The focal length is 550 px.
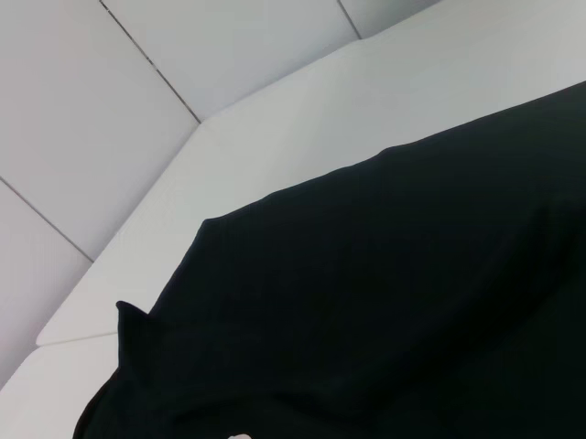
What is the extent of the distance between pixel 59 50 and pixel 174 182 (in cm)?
30.0

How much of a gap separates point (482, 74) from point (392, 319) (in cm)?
33.4

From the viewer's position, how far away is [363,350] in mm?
397

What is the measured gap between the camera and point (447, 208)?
454 mm

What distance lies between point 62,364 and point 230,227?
0.273m

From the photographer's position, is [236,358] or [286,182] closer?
[236,358]

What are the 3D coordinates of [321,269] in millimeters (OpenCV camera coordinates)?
(21, 44, 504)

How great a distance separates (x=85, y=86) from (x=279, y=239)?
1.987ft

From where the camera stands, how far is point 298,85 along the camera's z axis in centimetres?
97.8

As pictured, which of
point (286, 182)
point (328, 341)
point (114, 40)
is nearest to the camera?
point (328, 341)

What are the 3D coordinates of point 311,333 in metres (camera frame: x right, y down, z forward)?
(0.011, 0.091, 0.448)

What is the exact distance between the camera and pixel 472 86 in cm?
59.9

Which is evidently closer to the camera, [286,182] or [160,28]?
[286,182]

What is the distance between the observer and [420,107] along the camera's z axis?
63.4 cm

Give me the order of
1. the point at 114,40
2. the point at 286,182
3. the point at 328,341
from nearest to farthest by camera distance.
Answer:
the point at 328,341 → the point at 286,182 → the point at 114,40

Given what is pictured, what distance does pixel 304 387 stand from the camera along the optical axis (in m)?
0.405

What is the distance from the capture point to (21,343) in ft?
2.809

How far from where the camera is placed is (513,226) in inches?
15.61

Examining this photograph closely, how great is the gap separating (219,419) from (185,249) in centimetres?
33.4

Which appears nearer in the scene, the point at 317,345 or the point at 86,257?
the point at 317,345

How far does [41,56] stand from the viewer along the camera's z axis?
949mm

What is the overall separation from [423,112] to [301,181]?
0.163 meters

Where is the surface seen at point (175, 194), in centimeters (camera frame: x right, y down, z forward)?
(-20.9, -4.6, 94.1)
